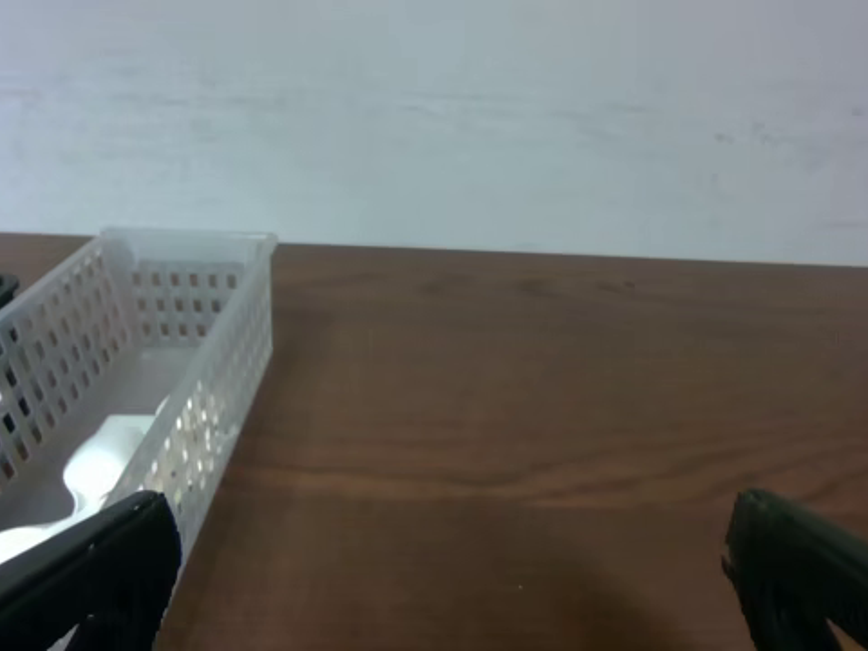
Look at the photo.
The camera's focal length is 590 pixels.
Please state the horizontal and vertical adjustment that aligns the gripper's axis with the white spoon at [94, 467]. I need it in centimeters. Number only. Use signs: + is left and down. [19.1, 13.3]
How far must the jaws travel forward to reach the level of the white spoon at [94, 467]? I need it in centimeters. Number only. 18.4
